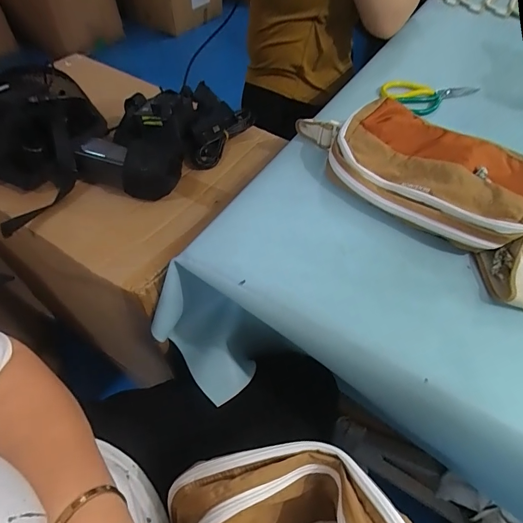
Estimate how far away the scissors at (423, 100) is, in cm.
66.1
